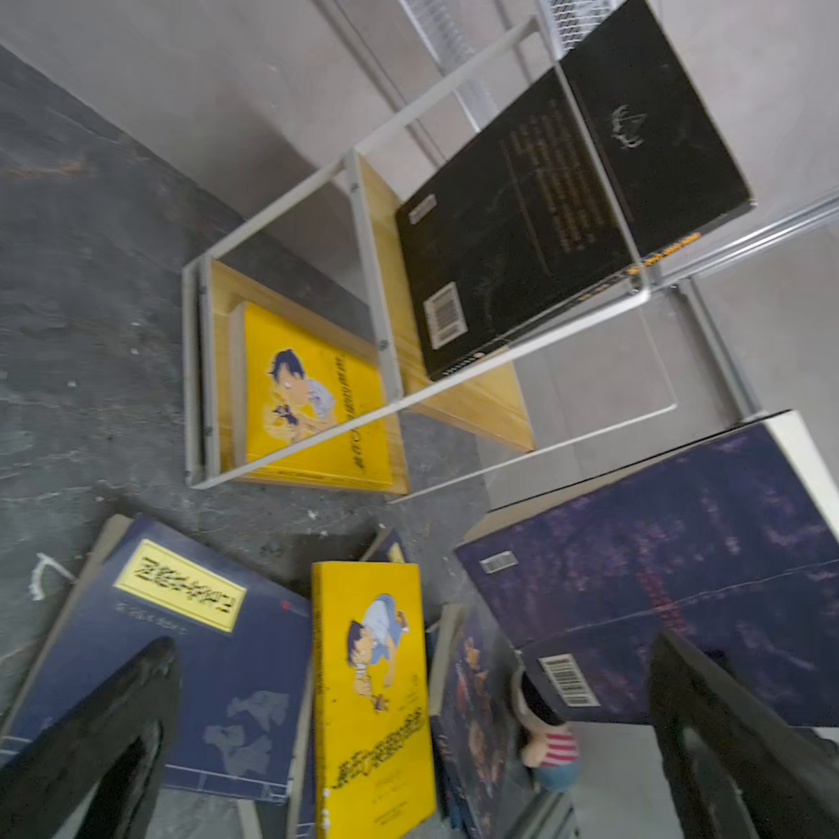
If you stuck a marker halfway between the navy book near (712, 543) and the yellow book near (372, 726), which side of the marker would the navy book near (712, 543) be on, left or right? right
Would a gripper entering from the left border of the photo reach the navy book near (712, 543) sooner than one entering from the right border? no
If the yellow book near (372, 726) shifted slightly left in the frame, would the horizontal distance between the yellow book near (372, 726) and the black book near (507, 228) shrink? no
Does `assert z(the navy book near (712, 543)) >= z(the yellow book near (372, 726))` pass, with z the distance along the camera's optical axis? no
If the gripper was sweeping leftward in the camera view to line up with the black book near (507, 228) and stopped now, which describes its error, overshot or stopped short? overshot
